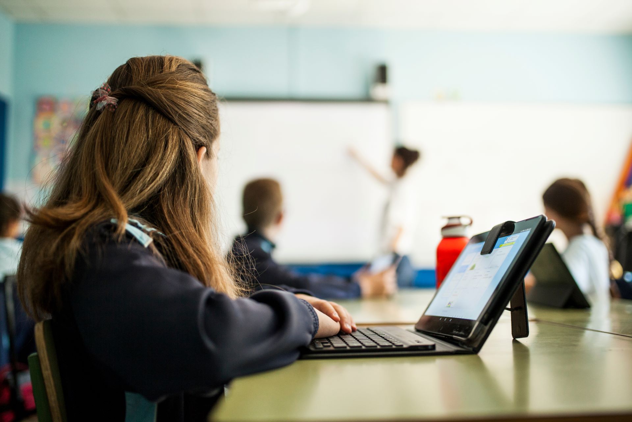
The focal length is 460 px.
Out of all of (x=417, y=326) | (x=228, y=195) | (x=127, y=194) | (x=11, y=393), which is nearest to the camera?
(x=127, y=194)

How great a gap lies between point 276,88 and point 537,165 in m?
2.07

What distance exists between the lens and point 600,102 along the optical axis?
12.0 ft

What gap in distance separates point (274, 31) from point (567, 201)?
249cm

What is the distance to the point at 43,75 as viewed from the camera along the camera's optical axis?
341 cm

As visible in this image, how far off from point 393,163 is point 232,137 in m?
1.17

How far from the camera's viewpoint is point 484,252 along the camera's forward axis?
2.63 feet

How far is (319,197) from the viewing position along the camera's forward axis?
11.3ft

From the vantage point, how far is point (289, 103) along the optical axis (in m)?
3.45

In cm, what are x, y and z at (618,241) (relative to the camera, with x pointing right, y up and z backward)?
(188, -19, -287)

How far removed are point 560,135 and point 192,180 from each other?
356 centimetres

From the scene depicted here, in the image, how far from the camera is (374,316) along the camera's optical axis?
1202 mm

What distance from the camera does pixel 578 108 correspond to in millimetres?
3611

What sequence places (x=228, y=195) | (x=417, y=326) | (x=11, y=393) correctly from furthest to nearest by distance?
(x=228, y=195)
(x=11, y=393)
(x=417, y=326)

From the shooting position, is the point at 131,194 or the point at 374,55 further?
the point at 374,55

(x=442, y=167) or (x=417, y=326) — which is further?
(x=442, y=167)

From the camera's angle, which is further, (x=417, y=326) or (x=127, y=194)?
(x=417, y=326)

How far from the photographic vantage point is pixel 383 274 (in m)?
1.94

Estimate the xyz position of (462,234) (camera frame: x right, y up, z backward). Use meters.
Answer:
(0.33, -0.05, -1.05)

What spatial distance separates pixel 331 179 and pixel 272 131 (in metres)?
0.56

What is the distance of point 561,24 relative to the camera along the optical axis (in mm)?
3592

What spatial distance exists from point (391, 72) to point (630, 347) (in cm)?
311

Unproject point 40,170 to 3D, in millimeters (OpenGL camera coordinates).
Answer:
(-1968, 286, -3307)
